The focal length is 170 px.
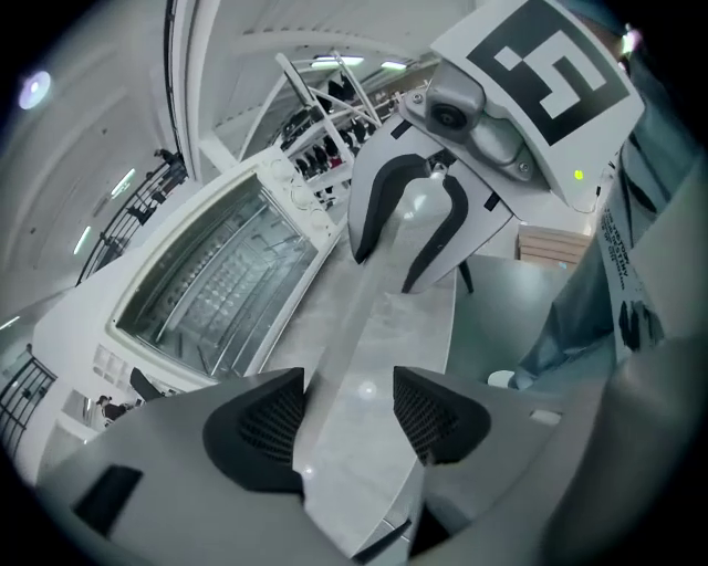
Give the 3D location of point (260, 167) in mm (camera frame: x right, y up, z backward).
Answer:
(-164, 208, -238)

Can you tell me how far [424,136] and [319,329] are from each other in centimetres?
28.7

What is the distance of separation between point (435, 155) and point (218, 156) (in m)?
3.207

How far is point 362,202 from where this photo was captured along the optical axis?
0.359 ft

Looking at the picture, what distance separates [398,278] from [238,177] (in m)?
0.312

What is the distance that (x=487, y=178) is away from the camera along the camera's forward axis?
69 millimetres

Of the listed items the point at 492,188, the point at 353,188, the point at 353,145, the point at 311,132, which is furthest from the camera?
the point at 353,145

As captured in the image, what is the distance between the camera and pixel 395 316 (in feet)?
0.733

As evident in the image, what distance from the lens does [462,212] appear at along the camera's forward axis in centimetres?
8.5

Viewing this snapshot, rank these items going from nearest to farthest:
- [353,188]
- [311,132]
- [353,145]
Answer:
[353,188] < [311,132] < [353,145]

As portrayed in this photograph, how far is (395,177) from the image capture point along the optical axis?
0.335 feet

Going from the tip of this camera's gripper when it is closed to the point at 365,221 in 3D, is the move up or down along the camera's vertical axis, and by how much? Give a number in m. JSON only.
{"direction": "up", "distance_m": 0.099}

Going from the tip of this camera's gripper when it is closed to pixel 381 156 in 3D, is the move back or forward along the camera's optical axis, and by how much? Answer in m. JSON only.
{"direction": "back", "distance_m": 0.021}

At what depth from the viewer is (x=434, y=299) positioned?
0.685ft

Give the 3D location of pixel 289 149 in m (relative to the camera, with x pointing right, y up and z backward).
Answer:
(-0.544, 1.151, -1.147)

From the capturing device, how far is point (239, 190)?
23.7cm

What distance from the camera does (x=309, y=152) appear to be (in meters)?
1.808

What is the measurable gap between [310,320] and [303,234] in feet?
0.566

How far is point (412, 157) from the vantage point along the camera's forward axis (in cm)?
8.2

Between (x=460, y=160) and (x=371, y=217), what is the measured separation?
0.221ft

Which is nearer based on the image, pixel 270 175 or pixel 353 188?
pixel 353 188

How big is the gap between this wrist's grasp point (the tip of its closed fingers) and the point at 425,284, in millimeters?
71

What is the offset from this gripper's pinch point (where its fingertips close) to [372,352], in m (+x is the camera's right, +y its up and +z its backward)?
(0.017, -0.035, -0.098)

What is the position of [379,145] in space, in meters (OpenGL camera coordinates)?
(0.017, 0.087, -0.086)

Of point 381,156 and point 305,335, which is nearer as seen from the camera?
point 381,156

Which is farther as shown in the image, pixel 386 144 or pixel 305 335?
pixel 305 335
